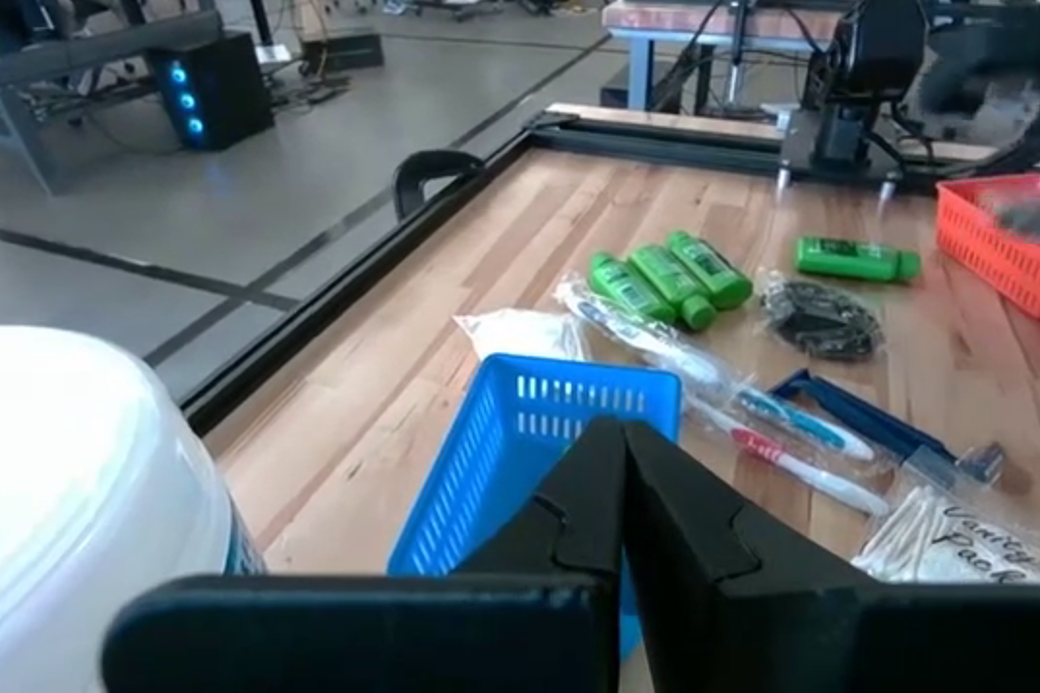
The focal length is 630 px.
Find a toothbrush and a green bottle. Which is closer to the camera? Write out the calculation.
Toothbrush: pixel (756, 442), depth ≈ 38.0 cm
Green bottle: pixel (729, 287), depth ≈ 49.1 cm
Comparison: 38.0 < 49.1
Answer: toothbrush
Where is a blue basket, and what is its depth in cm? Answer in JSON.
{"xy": [535, 399], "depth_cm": 37.3}
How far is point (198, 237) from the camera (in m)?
2.662
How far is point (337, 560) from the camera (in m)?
0.327
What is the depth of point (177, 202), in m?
2.964
